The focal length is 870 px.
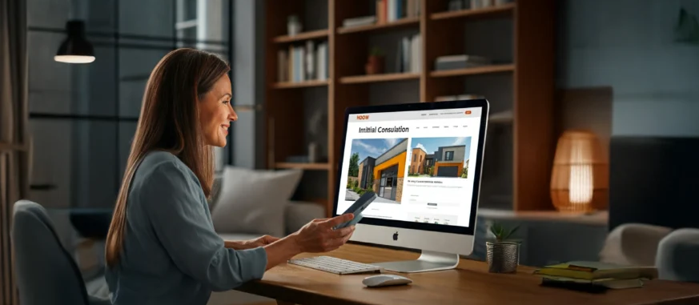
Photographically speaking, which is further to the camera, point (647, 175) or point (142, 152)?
point (647, 175)

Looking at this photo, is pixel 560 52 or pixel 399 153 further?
pixel 560 52

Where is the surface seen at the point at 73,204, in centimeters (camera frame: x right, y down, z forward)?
(-172, 32, 535)

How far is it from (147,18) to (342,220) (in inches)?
168

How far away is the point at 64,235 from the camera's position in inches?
195

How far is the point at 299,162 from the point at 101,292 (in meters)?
2.26

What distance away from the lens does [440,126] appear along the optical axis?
2188 mm

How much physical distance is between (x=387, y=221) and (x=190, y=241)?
67 cm

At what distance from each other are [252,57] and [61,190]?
1660 mm

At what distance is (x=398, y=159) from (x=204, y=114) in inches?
21.6

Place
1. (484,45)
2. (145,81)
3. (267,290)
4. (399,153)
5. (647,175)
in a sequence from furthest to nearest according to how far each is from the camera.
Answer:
(145,81), (484,45), (647,175), (399,153), (267,290)

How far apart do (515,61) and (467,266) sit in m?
2.38

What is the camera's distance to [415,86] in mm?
5368

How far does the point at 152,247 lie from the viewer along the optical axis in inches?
72.4

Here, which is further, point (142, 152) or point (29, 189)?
point (29, 189)

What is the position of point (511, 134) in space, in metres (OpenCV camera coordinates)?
(0.88, -0.10, 4.76)

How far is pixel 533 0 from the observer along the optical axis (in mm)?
4483

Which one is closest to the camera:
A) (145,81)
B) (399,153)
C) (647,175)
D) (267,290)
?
(267,290)

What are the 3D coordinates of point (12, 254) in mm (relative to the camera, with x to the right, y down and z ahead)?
(-1676, 506, 4270)

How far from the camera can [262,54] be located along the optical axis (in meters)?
6.20

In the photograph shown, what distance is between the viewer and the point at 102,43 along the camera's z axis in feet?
18.6

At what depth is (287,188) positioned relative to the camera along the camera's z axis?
5250 mm

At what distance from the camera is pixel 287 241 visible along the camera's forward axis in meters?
1.95
